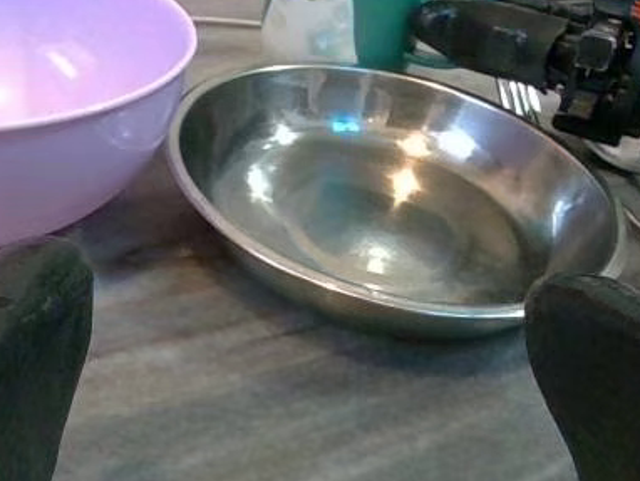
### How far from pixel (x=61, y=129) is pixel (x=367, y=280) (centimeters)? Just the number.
11.0

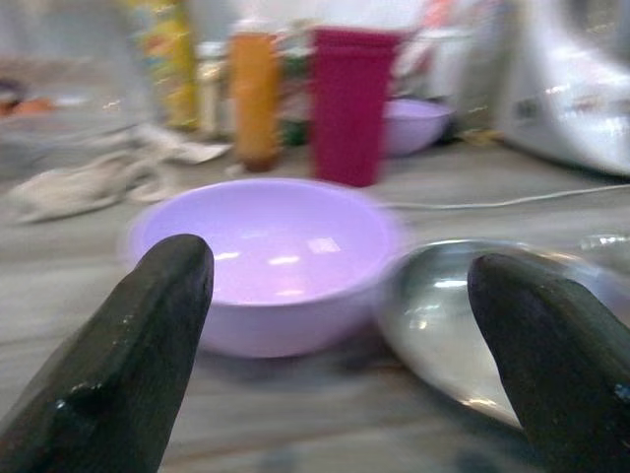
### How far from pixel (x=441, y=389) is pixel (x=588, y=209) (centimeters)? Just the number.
35.2

